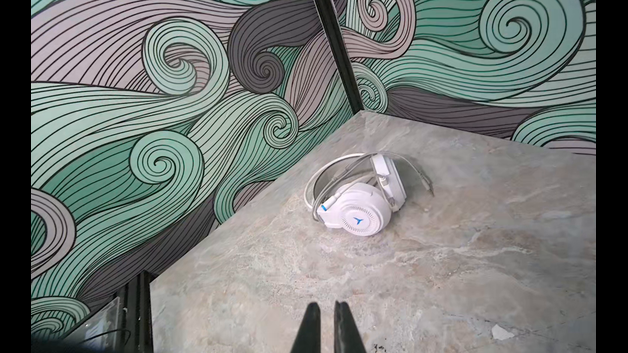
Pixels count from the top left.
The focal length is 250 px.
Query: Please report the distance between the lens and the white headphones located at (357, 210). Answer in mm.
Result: 403 millimeters
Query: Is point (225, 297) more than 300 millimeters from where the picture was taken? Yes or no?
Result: yes
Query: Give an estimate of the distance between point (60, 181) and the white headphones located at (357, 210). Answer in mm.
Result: 588 millimeters
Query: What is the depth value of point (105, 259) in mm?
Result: 613 millimeters
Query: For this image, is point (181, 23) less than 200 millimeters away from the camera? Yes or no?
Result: no
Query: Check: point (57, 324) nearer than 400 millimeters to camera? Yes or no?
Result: no
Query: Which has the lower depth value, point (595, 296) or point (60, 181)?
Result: point (595, 296)
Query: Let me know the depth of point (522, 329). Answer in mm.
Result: 273 millimeters
